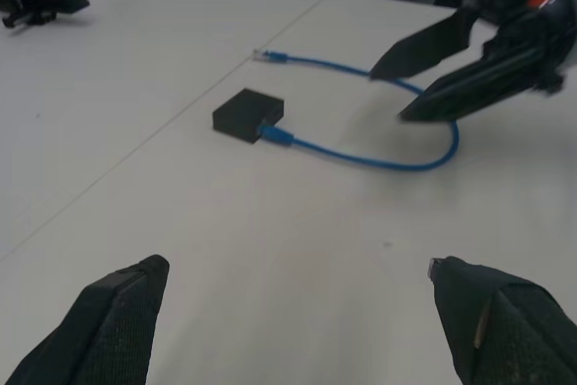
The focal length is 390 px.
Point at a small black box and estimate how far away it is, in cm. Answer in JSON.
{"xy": [238, 118], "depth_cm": 33.3}
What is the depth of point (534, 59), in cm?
21.3
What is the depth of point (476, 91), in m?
0.217
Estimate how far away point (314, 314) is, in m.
0.217
